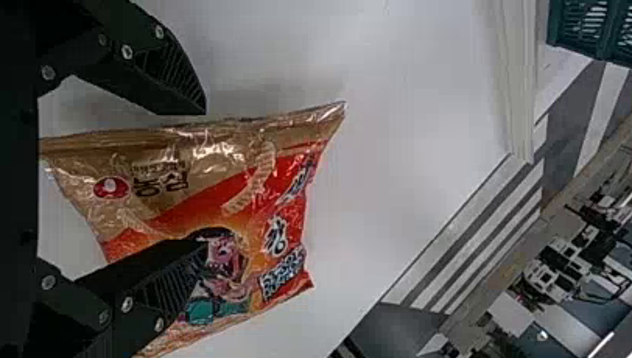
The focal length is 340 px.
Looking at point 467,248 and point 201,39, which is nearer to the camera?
point 201,39

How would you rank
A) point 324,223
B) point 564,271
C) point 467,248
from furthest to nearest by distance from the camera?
1. point 564,271
2. point 467,248
3. point 324,223

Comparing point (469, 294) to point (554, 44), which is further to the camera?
point (469, 294)

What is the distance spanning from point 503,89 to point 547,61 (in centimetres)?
10.8

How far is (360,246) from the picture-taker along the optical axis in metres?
0.461

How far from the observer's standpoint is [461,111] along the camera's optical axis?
0.419 metres

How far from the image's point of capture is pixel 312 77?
25.9cm

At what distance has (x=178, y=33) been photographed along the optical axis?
189 millimetres

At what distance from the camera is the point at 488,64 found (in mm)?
395

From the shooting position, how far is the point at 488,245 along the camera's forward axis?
4.457 m

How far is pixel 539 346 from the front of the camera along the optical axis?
12.400m

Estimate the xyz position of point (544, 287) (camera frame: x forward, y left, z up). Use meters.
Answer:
(7.674, -5.262, -2.501)

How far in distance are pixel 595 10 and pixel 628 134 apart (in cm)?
688.1

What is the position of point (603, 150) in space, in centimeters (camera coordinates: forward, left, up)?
(545.9, -474.7, 47.6)

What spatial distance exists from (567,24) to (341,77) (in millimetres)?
338

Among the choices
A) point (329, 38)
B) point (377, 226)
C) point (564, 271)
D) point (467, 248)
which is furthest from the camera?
point (564, 271)

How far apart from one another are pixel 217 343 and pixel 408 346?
544.5 centimetres

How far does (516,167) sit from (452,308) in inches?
127.89

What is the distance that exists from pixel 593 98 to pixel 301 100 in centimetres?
456.9

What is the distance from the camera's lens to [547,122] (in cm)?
308.2

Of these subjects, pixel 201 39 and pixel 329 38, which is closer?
pixel 201 39

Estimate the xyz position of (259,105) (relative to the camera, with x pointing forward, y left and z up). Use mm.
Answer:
(246, 41, 54)

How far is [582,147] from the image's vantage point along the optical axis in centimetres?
460.1
